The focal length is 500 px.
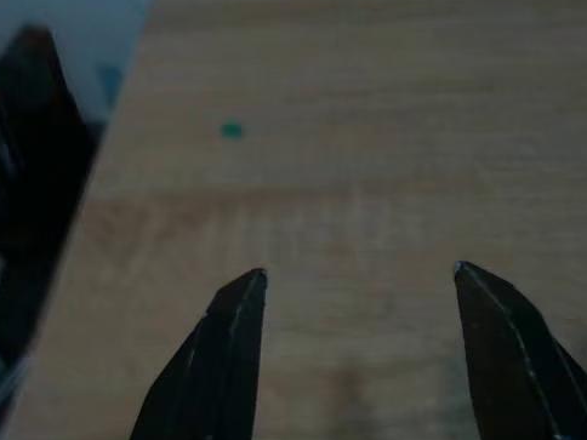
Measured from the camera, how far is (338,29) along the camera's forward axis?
1.133 ft

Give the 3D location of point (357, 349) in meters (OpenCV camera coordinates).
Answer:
(0.025, 0.051, 0.191)

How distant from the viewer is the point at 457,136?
265 mm

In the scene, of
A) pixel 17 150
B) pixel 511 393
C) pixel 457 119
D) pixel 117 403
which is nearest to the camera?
pixel 511 393

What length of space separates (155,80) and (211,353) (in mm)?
276

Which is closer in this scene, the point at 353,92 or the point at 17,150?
the point at 353,92

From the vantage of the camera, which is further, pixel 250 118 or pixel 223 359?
pixel 250 118

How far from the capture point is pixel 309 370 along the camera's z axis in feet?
0.613

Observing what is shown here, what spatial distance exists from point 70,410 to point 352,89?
0.223m

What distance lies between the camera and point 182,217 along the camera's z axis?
0.809 feet

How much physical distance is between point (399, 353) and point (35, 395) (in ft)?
0.459

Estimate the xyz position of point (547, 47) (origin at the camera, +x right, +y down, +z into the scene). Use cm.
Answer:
(16.3, -11.1, 30.7)

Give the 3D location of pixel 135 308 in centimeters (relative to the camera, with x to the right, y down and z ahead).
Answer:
(-6.7, 3.8, 21.5)

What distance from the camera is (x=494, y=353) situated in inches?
3.32

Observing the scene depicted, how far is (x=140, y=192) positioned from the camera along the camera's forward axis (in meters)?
0.260

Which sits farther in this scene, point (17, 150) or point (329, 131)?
point (17, 150)

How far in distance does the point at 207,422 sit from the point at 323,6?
0.353 meters

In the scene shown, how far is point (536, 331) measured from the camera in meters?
0.078

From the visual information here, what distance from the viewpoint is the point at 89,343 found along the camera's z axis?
0.206m

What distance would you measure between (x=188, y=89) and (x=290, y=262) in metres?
0.150

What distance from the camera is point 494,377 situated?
0.083 metres

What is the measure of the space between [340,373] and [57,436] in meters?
0.104

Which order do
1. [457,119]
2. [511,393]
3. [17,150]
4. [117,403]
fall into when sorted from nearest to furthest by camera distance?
[511,393] → [117,403] → [457,119] → [17,150]
